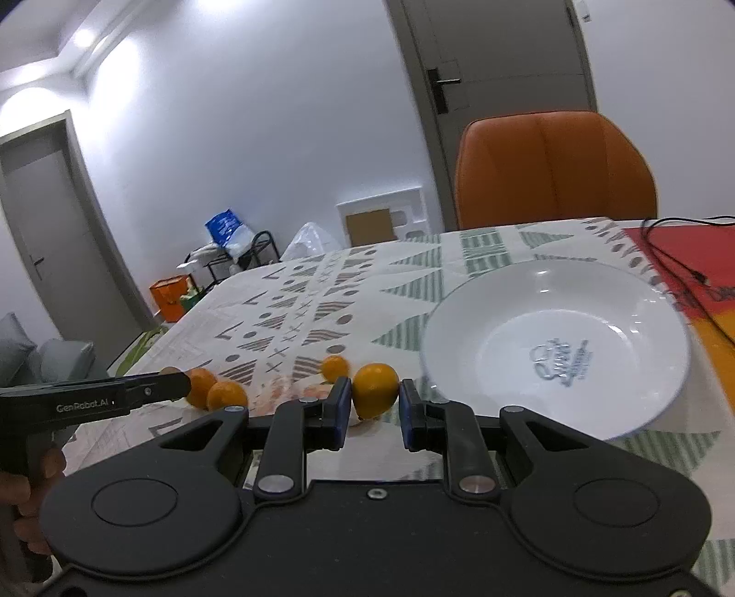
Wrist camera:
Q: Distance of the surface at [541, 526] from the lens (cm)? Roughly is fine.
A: 4 cm
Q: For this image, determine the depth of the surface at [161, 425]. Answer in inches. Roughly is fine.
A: 11 in
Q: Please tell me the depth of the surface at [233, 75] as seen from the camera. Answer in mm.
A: 1455 mm
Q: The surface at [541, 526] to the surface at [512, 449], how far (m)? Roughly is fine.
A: 0.03 m
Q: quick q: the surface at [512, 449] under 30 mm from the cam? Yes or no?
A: no
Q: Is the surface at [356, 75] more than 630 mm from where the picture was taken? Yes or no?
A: yes
